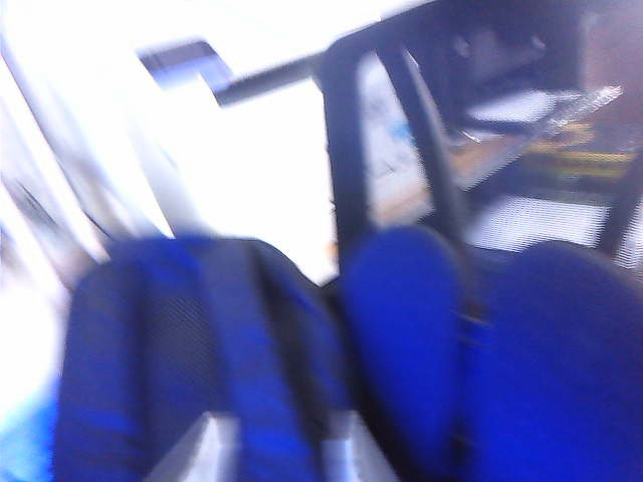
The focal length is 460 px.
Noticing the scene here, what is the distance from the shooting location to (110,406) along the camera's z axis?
445mm

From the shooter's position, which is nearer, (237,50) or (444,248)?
(444,248)

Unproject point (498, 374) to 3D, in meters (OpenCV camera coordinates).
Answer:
(0.130, 0.102, 0.349)

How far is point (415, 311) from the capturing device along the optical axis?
1.329 ft

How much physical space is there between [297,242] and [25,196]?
2.108 ft

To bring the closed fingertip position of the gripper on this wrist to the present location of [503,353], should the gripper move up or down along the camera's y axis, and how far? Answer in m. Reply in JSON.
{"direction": "down", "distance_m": 0.047}

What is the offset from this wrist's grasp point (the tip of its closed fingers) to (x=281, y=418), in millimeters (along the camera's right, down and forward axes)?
(-32, 125, 321)

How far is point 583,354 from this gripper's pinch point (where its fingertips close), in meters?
0.257

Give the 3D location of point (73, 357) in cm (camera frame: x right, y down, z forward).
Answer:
(-25.6, 12.0, 46.4)

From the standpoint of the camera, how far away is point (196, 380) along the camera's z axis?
456 mm

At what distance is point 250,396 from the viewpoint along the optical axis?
425 mm

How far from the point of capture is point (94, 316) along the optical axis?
0.474 meters

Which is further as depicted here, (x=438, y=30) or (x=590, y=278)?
(x=438, y=30)

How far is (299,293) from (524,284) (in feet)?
0.718

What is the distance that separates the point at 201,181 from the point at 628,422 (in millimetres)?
506

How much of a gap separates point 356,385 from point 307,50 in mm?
504

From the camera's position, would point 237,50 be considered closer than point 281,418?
No

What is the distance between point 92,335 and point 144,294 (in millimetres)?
63

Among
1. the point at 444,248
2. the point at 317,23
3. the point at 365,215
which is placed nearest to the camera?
the point at 444,248

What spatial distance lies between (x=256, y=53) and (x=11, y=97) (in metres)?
0.311

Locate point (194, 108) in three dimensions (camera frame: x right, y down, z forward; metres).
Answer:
(-0.167, -0.164, 0.576)

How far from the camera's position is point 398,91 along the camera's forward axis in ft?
1.691

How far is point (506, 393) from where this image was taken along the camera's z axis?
0.346 m

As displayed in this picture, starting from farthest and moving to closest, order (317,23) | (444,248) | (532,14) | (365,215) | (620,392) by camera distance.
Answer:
(317,23) > (365,215) > (532,14) > (444,248) > (620,392)

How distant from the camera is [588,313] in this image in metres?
0.278

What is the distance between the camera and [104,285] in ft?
1.591

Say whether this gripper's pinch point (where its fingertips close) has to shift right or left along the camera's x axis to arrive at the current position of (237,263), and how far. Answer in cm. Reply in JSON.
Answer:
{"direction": "left", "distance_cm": 8.0}
